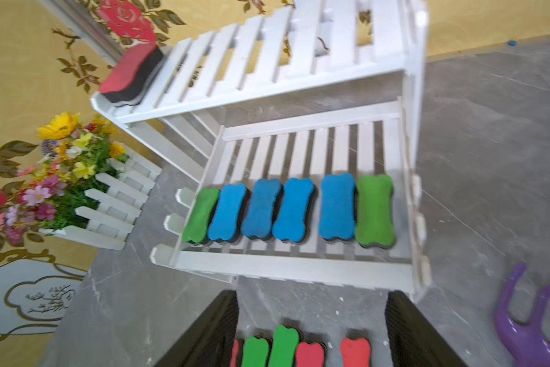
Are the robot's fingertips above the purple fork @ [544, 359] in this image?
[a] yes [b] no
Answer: [a]
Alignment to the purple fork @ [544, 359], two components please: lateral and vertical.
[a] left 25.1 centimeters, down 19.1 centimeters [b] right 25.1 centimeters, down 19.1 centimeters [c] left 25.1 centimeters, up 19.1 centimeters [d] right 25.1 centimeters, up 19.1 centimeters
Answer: [b]
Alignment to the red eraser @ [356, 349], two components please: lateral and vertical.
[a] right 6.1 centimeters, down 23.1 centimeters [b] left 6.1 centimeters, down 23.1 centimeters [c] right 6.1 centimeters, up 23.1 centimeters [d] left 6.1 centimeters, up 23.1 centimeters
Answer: [a]
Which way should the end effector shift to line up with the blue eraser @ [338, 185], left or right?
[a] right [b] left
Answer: [a]
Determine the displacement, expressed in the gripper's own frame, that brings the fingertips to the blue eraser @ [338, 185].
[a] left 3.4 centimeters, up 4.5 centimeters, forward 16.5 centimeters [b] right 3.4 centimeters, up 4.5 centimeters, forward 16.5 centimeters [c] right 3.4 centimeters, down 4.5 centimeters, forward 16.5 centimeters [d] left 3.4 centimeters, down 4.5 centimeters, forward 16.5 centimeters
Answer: [c]
